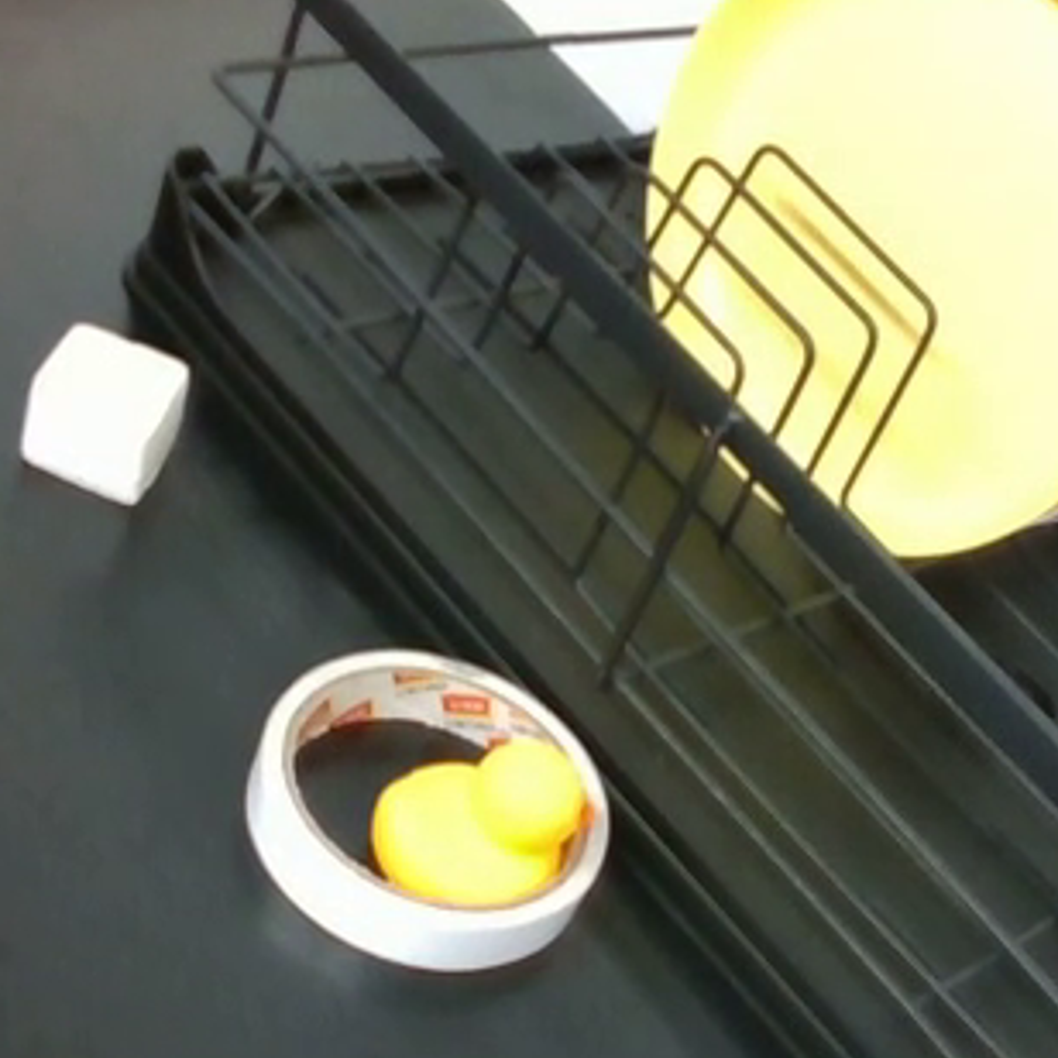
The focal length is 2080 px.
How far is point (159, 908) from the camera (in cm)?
50.4
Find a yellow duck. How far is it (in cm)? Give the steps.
Position in the image: (468, 833)
Edges: (375, 860), (587, 801)
Apparent size = √((587 - 375)² + (860 - 801)²) = 220 px
True size ≈ 5.5 cm
Distance = focal length · true size / apparent size = 2080 · 5.5 / 220 = 52.0 cm
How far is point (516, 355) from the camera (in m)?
0.682
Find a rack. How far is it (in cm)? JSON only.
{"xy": [1032, 891], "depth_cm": 62.4}
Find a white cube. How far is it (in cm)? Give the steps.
Position in the image: (101, 427)
Edges: (32, 382), (174, 443)
Apparent size = √((174 - 32)² + (443 - 382)²) = 155 px
True size ≈ 4.1 cm
Distance = focal length · true size / apparent size = 2080 · 4.1 / 155 = 55.0 cm
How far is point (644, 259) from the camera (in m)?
0.698
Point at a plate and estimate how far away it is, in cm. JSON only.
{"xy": [912, 204], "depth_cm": 67.3}
